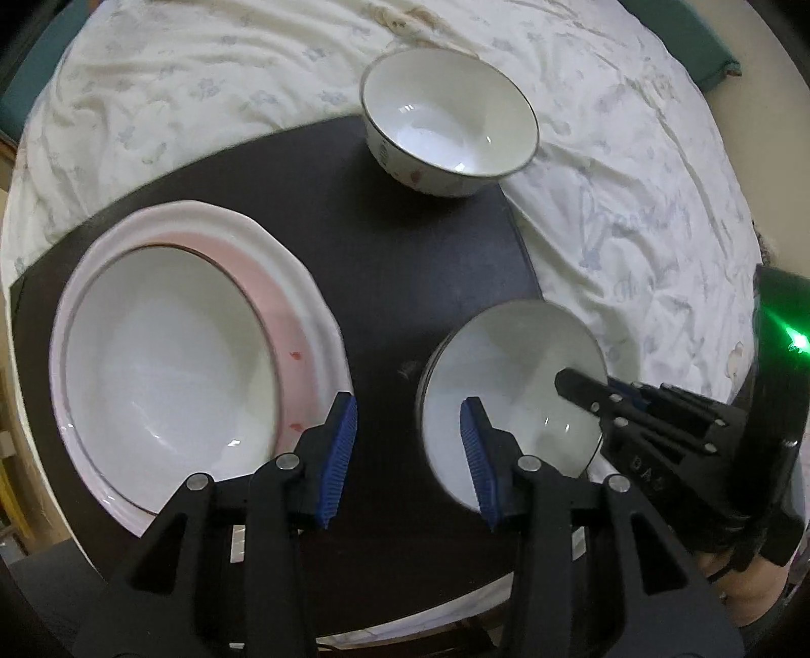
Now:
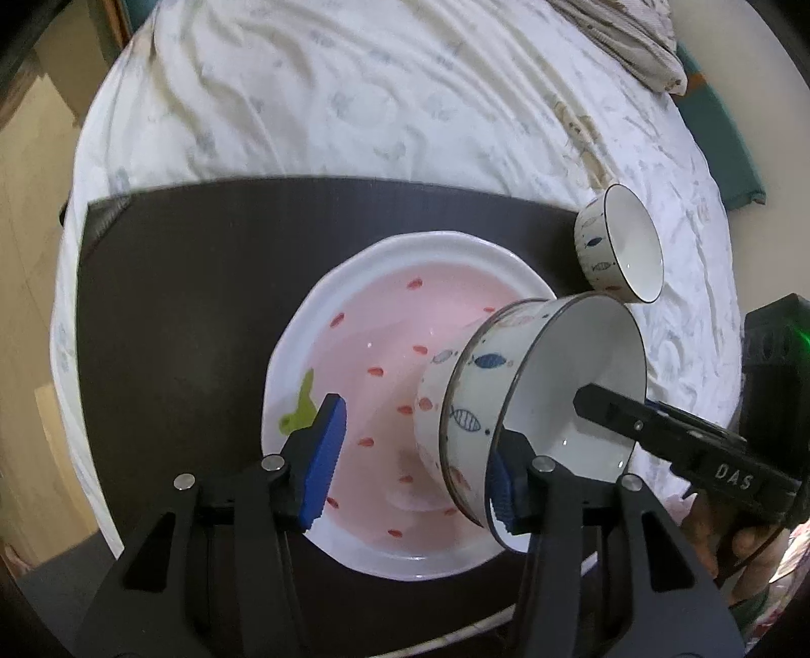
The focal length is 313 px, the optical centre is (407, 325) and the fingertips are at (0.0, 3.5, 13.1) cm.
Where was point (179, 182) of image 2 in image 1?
[43, 252]
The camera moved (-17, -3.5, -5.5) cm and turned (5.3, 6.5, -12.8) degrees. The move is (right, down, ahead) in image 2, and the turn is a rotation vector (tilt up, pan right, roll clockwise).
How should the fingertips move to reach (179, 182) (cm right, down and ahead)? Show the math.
Match in image 1: (43, 252)
Lens distortion: too large to triangulate
Estimated depth ≈ 14.6 cm
Right of the camera ≈ -14.7 cm
Down from the camera ≈ -9.2 cm
Offset = (right, down, depth) - fingertips = (-14.7, -9.2, 14.6) - (0.0, 3.5, 13.1) = (-14.7, -12.7, 1.5) cm
Would the fingertips close on that exact spot? no
